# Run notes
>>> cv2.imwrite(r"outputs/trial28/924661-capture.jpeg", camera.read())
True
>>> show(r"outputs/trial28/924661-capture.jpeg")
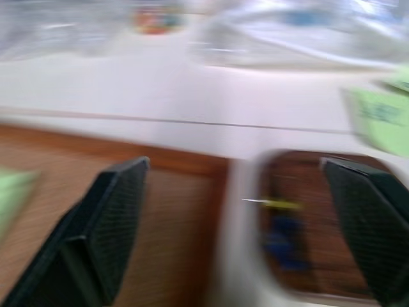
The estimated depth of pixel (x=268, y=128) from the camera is 21.0 centimeters.
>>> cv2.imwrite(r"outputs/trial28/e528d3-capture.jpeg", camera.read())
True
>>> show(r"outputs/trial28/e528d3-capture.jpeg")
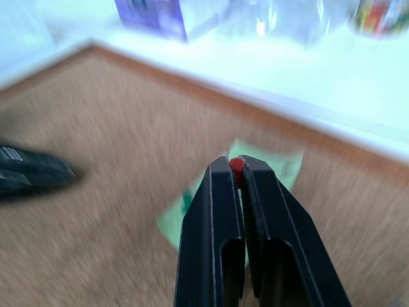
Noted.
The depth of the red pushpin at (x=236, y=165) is 8.8 centimeters.
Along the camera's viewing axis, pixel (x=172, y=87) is 22.3 centimeters out.
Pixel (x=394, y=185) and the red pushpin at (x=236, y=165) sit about 11.1 centimeters from each other.
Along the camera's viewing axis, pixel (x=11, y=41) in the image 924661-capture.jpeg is 30.4 centimeters out.
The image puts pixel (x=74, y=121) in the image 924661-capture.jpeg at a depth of 22.3 centimeters.
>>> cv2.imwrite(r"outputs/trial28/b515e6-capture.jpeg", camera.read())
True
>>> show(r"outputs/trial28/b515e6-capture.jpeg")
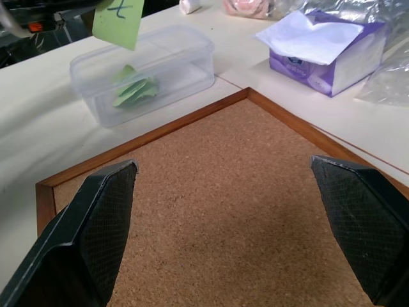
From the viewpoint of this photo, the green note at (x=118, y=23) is 24.5 centimeters away.
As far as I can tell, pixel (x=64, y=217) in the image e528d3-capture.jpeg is 14.5 centimeters from the camera.
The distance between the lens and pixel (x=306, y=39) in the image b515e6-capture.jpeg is 31.2 centimeters.
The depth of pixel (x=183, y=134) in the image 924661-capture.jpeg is 20.6 centimeters.
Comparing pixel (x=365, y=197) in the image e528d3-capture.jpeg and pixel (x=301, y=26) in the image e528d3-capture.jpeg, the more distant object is pixel (x=301, y=26) in the image e528d3-capture.jpeg.
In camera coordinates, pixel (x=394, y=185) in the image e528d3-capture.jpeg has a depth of 14.0 centimeters.
